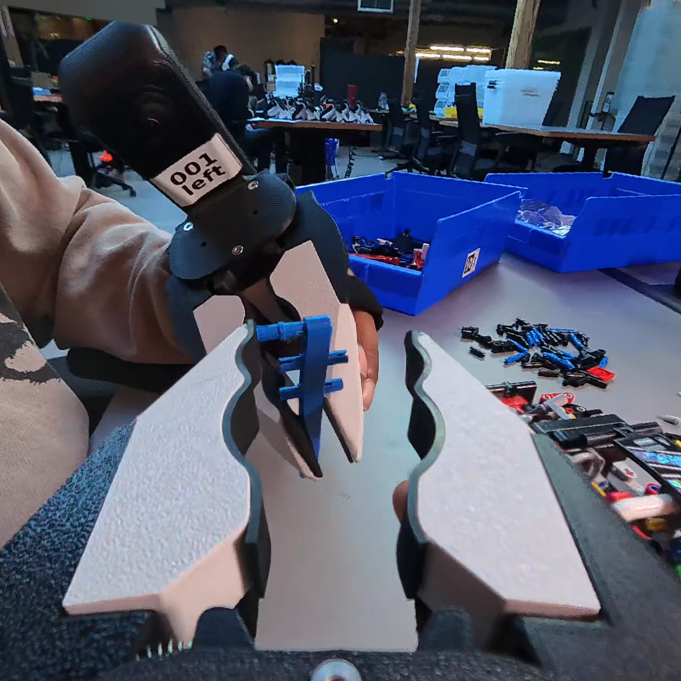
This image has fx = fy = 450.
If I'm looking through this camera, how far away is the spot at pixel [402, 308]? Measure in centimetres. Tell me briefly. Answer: About 48 cm from the camera.
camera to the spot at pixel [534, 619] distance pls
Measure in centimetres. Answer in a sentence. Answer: That's 6 cm.
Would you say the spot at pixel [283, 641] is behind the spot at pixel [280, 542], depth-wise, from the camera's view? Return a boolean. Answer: False
